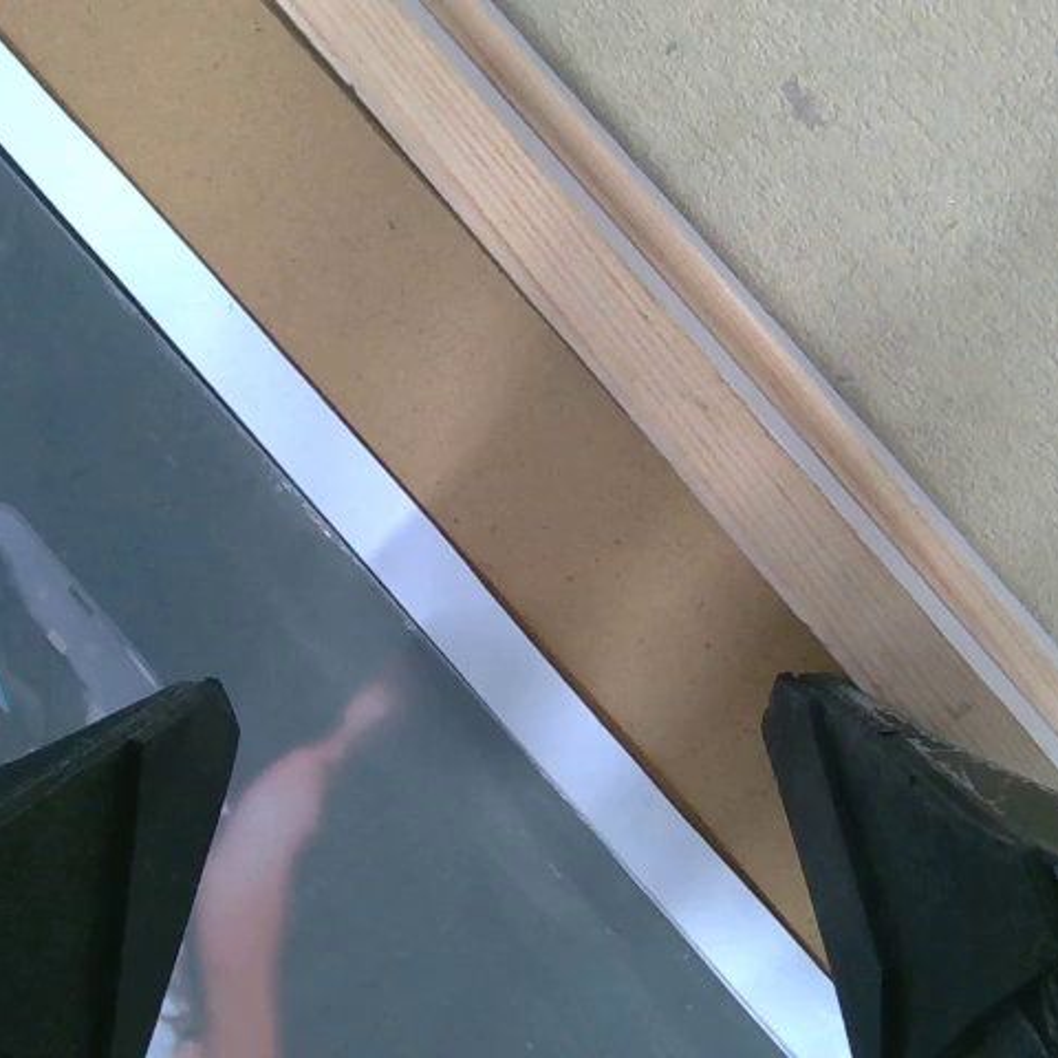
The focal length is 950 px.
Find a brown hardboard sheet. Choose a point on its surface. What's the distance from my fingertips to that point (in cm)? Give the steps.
Where the fingertips would meet: pixel (506, 698), depth ≈ 14.8 cm
Brown hardboard sheet: pixel (195, 87), depth ≈ 16.7 cm
Forward = object depth - fingertip depth = 16.7 - 14.8 = 1.9 cm
Right of the fingertips ≈ -5.6 cm
Down from the fingertips ≈ -10.5 cm
Distance = √(forward² + right² + down²) = √(1.9² + (-5.6)² + (-10.5)²) = 12.1 cm
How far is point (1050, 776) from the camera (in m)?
0.137
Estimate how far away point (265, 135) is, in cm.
16.4
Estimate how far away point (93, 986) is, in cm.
10.4
